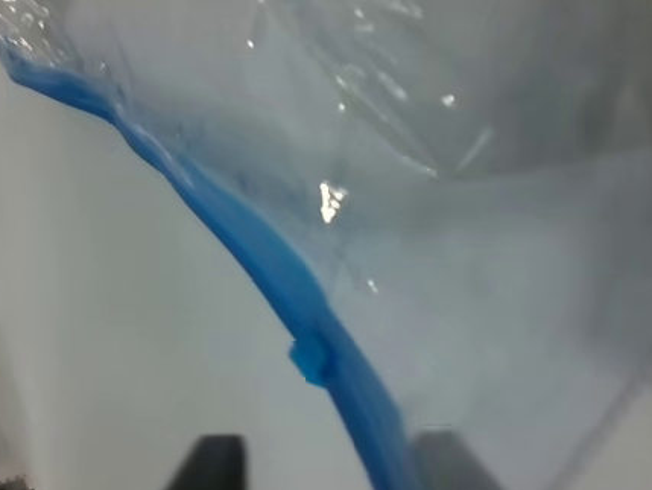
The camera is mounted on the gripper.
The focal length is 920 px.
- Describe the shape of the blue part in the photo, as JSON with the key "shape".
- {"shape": "long, thin, curved strip"}
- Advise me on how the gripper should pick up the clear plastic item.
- Grip it gently along its firmer edge, since the thin film may crumple or slip.
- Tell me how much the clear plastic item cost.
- Can't tell from the photo.
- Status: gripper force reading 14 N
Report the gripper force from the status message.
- 14 N
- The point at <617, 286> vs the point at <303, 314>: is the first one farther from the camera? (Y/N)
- N
